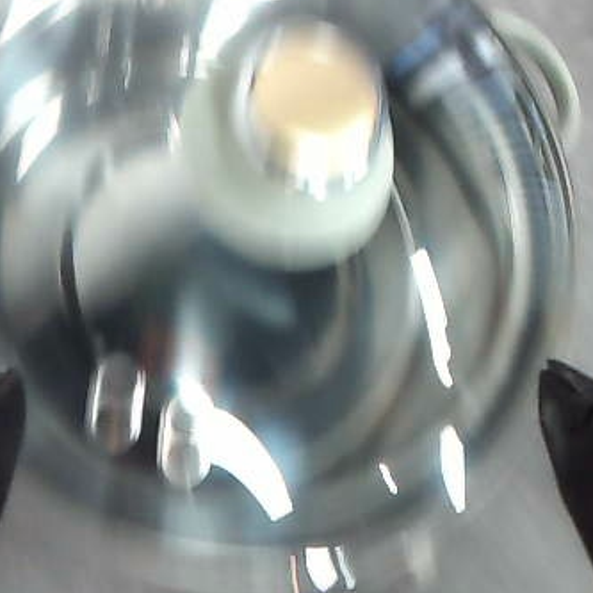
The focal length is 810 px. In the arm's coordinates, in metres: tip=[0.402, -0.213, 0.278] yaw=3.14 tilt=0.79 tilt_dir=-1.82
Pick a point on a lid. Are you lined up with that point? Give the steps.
Lid: pixel (219, 230)
Spot straight below the gripper: (149, 508)
Offset right in the image: about 0.005 m
Offset up in the image: about 0.073 m
Image right, in the arm's axes = (cos(yaw), sin(yaw)) = (cos(3.14), sin(3.14)) = (-1.000, 0.002)
Image up, in the arm's axes = (-sin(yaw), cos(yaw)) = (-0.002, -1.000)
Move = offset right * image right + offset up * image up = 0.005 * (-1.000, 0.002) + 0.073 * (-0.002, -1.000) = (-0.005, -0.073) m
Target = tip + move = (0.402, -0.213) + (-0.005, -0.073) = (0.397, -0.286) m
Length of the move = sqrt((-0.005)^2 + (-0.073)^2) = 0.073 m
Lined up (within 0.02 m)? 0.073 >= 0.02, so no
